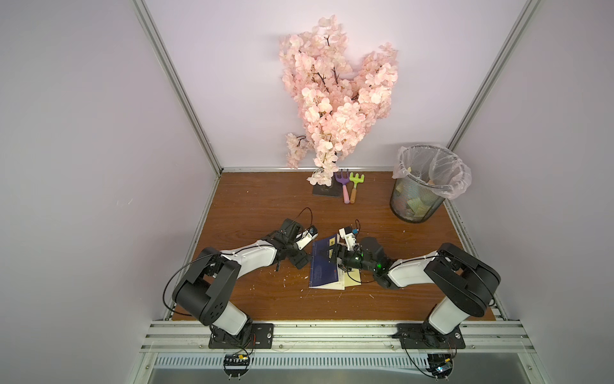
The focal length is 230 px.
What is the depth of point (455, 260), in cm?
52.9
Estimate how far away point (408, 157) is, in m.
0.949
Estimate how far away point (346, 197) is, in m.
1.097
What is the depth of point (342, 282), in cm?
85.2
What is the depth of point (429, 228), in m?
1.019
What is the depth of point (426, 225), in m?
1.023
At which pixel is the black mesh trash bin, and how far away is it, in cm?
(425, 176), 103.3 cm
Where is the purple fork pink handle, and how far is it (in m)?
(342, 180), 1.184 m
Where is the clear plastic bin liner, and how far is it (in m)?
(436, 168), 0.957 m
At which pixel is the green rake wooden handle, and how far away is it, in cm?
(356, 179), 118.4 cm
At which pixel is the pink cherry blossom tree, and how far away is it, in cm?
(332, 110), 67.4 cm
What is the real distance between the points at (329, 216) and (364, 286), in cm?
32.8
